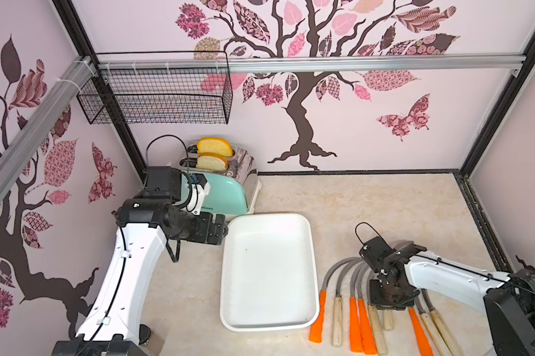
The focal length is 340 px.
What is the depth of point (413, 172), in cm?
126.5
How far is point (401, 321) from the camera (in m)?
0.887
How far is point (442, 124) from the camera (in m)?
1.158
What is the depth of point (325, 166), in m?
1.262
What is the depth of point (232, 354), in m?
0.844
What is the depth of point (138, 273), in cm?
47.1
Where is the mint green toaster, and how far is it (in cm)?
(227, 195), 100.3 cm
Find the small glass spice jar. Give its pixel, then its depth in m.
(147, 338), 0.774 m
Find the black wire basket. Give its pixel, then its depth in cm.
(142, 102), 107.8 cm
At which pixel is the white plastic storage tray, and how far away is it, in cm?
(269, 283), 94.1 cm
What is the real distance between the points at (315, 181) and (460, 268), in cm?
71.2
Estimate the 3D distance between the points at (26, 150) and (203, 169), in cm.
42.0
